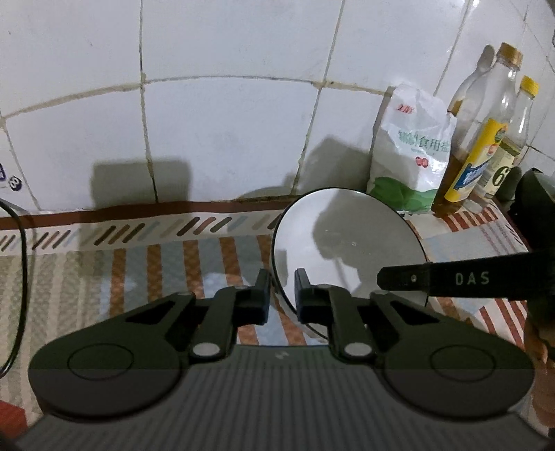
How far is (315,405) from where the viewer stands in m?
0.04

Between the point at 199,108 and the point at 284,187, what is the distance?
0.13 m

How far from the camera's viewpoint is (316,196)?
0.20m

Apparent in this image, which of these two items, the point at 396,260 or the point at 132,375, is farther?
the point at 396,260

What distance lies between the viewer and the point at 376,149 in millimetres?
269

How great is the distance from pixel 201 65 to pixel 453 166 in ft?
1.00

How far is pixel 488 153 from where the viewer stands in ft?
0.79

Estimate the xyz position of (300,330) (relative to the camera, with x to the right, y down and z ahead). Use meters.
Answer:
(0.016, 0.089, 0.182)

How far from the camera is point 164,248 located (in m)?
0.21

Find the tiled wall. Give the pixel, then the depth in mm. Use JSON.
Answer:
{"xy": [225, 121], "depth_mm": 208}

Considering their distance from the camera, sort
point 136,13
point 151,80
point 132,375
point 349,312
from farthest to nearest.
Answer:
point 151,80
point 136,13
point 349,312
point 132,375

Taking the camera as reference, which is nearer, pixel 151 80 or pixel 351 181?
pixel 151 80

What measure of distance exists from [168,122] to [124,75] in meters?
0.06

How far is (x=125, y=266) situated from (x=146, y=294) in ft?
0.11

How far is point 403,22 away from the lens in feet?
0.55

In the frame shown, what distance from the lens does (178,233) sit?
22.1 cm

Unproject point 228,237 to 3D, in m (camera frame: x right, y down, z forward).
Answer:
(-0.046, 0.022, 0.229)

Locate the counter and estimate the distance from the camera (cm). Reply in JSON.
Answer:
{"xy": [104, 278], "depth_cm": 17.8}

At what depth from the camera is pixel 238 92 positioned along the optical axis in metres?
0.19
